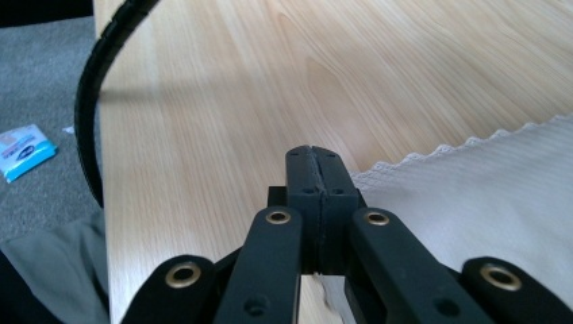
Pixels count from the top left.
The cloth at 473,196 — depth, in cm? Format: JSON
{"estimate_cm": 16.0}

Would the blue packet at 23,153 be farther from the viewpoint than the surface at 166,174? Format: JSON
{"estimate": true}

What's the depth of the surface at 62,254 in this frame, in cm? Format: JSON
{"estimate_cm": 17.8}

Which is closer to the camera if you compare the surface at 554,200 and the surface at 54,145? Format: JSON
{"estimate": "surface at 554,200"}

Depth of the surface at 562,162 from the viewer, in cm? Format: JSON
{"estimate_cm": 17.9}

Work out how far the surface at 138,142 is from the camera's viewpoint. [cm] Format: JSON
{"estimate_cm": 16.1}

